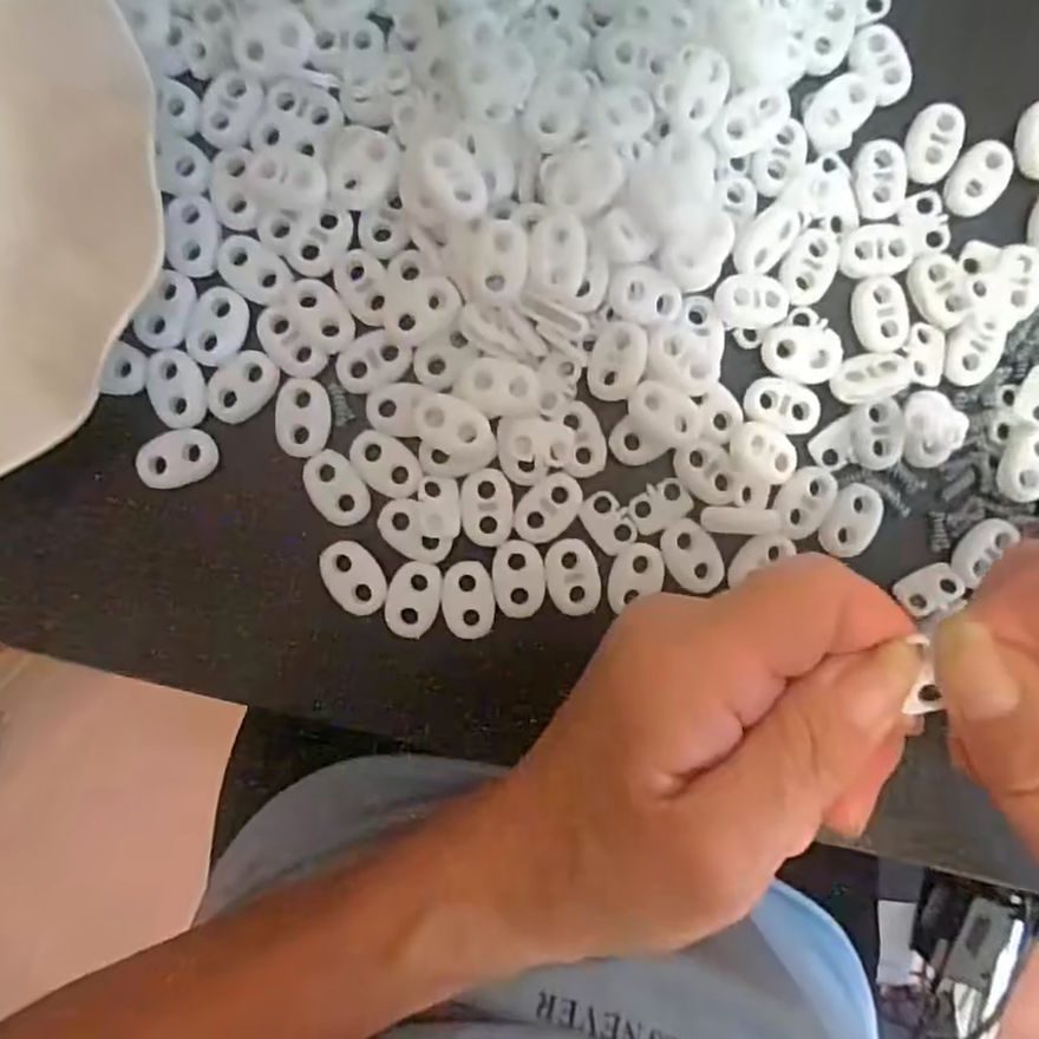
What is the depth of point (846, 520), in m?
0.213
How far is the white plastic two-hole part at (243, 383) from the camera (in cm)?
20.6
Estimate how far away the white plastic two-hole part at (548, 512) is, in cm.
21.2
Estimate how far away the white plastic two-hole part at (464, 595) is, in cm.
21.2
